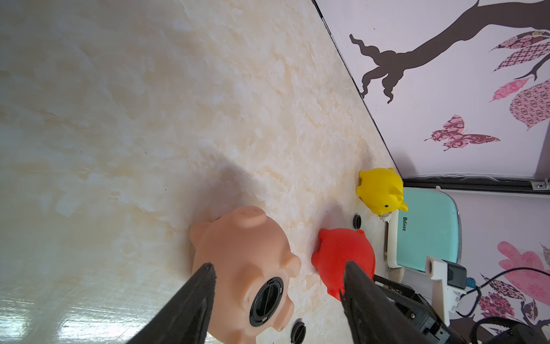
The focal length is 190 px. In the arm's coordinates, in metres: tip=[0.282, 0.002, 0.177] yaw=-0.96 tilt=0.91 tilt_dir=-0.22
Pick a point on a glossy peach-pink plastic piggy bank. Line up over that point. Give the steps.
Glossy peach-pink plastic piggy bank: pixel (243, 242)
Going straight down, the gripper lands at: (174, 223)
Error right in the picture ~ 0.034 m
Error up in the picture ~ -0.008 m
Picture right, in the arm's axes = (cos(yaw), sin(yaw)) = (cos(-0.96), sin(-0.96)) = (0.574, -0.819)
Picture up, in the arm's axes = (-sin(yaw), cos(yaw)) = (0.819, 0.574)
Move = error right * picture right + error up * picture up = 0.034 * (0.574, -0.819) + (-0.008) * (0.819, 0.574) = (0.013, -0.032) m
New position = tip + move = (0.282, 0.002) + (0.013, -0.032) = (0.295, -0.030) m
Length of the move = sqrt(0.013**2 + (-0.032)**2) = 0.035 m
Lined up before moving (within 0.02 m)? 0.035 >= 0.02, so no
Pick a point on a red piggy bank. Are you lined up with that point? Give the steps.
Red piggy bank: pixel (346, 245)
Going straight down, the gripper lands at: (174, 223)
Error right in the picture ~ 0.276 m
Error up in the picture ~ -0.064 m
Picture right, in the arm's axes = (cos(yaw), sin(yaw)) = (cos(-0.96), sin(-0.96)) = (0.574, -0.819)
Picture up, in the arm's axes = (-sin(yaw), cos(yaw)) = (0.819, 0.574)
Move = error right * picture right + error up * picture up = 0.276 * (0.574, -0.819) + (-0.064) * (0.819, 0.574) = (0.106, -0.263) m
New position = tip + move = (0.282, 0.002) + (0.106, -0.263) = (0.388, -0.261) m
Length of the move = sqrt(0.106**2 + (-0.263)**2) = 0.284 m
Lined up (within 0.02 m)? 0.284 >= 0.02, so no
